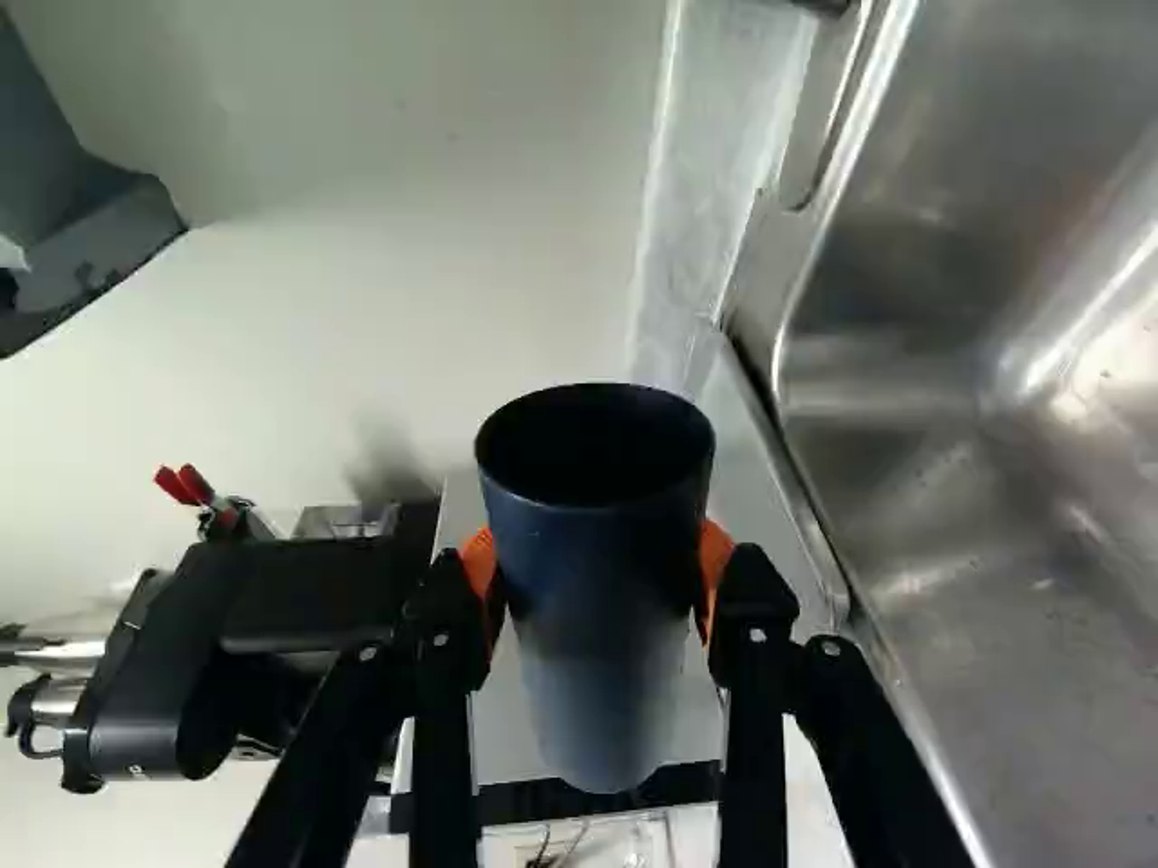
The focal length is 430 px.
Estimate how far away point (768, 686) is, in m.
0.109
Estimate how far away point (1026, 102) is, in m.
0.233
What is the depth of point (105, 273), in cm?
30.7
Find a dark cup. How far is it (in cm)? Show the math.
Pixel: (592, 469)
Edges: (595, 384), (595, 791)
Size in the image = 791 - 384 = 407 px
True size: about 15.1 cm
Distance from the camera = focal length * true size / size in the image = 430 * 15.1 / 407 = 16.0 cm
